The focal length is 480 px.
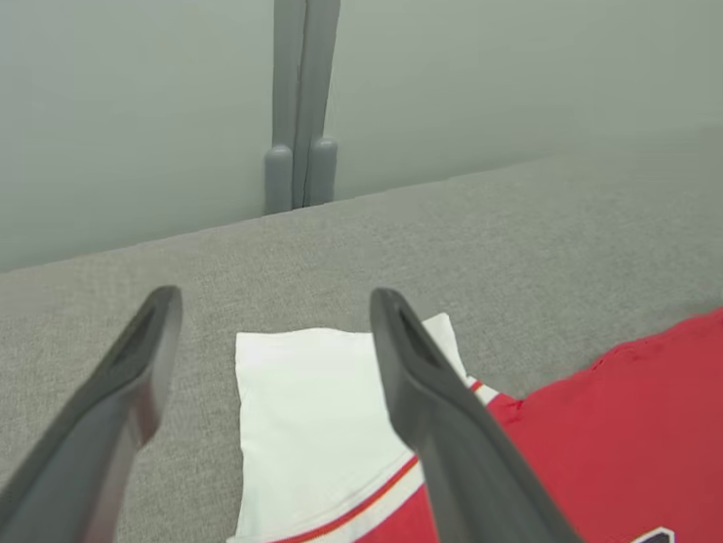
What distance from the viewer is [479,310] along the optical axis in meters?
0.330

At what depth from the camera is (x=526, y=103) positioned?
78.5cm

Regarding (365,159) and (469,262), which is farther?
(365,159)

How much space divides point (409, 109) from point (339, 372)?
50.9 cm

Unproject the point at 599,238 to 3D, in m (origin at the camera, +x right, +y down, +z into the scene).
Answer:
(0.178, -0.025, 0.402)

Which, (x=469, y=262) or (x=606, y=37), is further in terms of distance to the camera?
(x=606, y=37)

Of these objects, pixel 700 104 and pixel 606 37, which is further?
pixel 700 104

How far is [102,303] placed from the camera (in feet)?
0.955

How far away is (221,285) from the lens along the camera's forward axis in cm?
31.6

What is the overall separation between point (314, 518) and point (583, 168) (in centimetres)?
40.3

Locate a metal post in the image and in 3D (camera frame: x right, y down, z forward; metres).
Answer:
[303, 78], at (-0.070, -0.239, 0.585)

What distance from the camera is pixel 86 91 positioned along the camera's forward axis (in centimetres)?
47.0

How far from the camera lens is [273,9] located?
505 mm

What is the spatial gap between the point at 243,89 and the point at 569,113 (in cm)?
55.5

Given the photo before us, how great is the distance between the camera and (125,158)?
1.797ft

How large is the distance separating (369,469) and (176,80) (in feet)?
1.524

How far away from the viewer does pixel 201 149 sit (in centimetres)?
58.9

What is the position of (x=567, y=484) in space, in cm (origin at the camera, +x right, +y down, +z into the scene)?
(10.3, 10.9, 26.2)
